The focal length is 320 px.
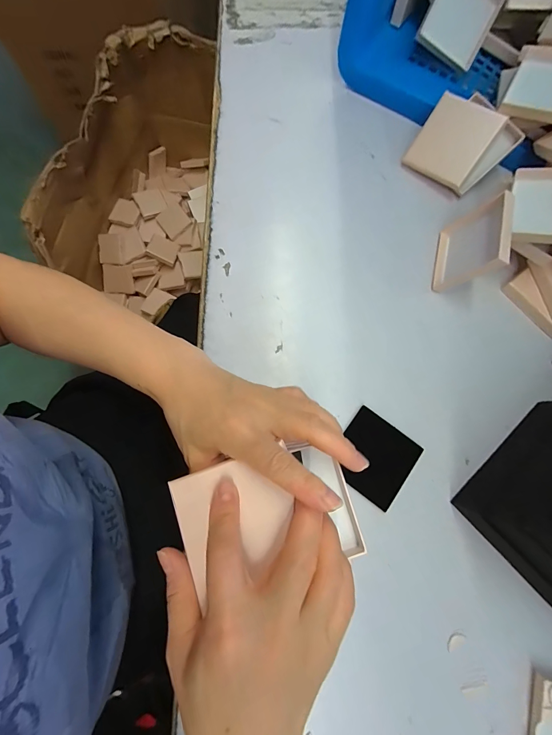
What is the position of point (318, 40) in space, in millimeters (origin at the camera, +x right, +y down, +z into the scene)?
(57, -443, 431)

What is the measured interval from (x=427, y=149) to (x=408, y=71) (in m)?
0.129

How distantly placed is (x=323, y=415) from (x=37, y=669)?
0.200 metres

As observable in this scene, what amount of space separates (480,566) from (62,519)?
366 millimetres

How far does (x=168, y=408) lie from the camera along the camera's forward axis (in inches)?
8.67

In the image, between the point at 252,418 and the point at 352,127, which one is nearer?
the point at 252,418

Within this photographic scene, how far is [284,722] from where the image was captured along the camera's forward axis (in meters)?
0.156

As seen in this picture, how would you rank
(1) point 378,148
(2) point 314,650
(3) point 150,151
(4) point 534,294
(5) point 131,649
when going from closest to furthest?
(2) point 314,650
(4) point 534,294
(1) point 378,148
(5) point 131,649
(3) point 150,151

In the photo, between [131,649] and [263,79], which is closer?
[263,79]

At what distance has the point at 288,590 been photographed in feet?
0.521

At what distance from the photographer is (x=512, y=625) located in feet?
0.925

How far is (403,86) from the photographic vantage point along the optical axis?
1.335 feet

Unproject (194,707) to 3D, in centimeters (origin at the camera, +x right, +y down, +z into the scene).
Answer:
(-3.9, 16.1, 15.1)

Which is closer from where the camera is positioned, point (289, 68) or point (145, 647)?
point (289, 68)

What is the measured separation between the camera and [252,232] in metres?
0.367

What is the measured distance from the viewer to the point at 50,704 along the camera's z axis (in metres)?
0.157

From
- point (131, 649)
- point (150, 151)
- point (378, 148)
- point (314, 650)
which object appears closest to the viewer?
point (314, 650)

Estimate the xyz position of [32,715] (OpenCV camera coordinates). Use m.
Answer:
(-0.115, 0.164, 0.150)

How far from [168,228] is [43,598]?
0.962 meters

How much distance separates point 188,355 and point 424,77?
467mm

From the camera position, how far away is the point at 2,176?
1.424 m

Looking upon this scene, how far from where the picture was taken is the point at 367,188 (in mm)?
390

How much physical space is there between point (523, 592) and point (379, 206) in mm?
425
